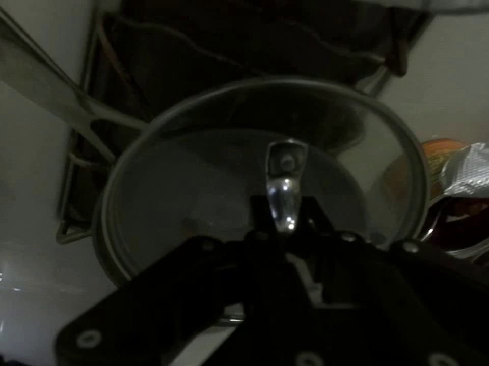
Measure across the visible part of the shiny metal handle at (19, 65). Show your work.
True span ≈ 2.4 cm
Edge pixels: (6, 83), (36, 44)
Apparent span = sqrt((36 - 6)^2 + (83 - 44)^2) = 49 px
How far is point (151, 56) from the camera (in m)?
0.276
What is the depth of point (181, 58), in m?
0.277
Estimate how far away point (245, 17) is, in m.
0.260
